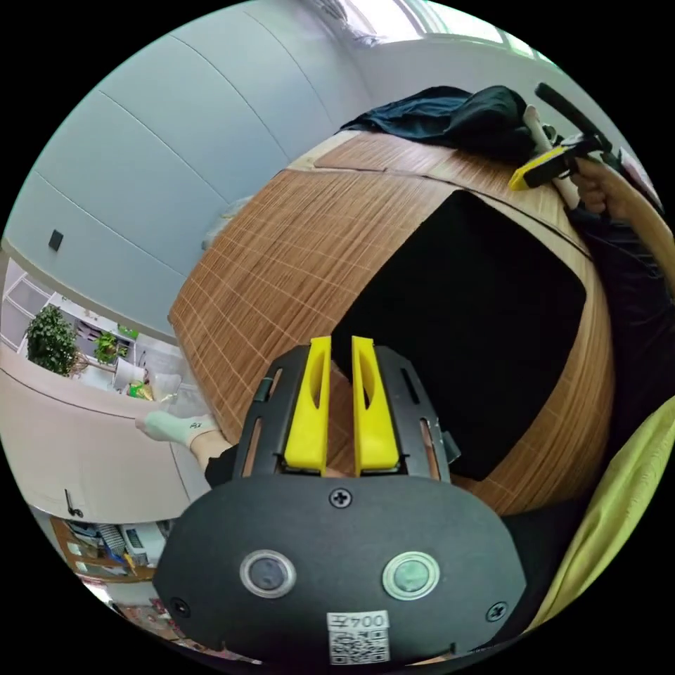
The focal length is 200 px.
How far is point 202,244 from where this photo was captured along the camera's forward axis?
1.045 meters

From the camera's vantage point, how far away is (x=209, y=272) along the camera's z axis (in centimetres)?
62.5

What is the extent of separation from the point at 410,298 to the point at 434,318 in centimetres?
4.3

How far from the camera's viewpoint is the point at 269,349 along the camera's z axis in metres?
0.418

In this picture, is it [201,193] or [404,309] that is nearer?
[404,309]

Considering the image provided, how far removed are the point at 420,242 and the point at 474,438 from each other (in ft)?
0.959

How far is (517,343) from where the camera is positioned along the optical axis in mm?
201

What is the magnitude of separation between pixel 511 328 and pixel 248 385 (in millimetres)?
492

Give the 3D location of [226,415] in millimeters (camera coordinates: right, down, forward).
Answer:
(-271, 171, 406)

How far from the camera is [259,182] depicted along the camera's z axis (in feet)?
3.725

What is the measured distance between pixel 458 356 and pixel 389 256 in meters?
0.257

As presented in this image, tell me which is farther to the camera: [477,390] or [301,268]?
[301,268]

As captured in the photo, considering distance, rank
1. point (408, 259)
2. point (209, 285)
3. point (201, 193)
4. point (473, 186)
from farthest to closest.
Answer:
point (201, 193)
point (209, 285)
point (473, 186)
point (408, 259)

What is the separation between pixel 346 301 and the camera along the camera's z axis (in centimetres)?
38.6

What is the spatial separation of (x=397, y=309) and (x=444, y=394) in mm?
128

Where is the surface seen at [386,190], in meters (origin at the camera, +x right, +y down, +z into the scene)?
(0.127, -0.425, 0.447)

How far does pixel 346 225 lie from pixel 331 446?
1.629 feet

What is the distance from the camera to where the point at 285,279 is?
18.58 inches

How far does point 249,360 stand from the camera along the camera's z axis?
429 millimetres

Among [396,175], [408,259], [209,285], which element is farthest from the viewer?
[209,285]

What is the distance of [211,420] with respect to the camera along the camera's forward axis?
43.0cm

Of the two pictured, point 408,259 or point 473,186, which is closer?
point 408,259

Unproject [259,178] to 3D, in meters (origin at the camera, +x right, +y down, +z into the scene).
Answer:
(-0.609, -1.238, 1.116)
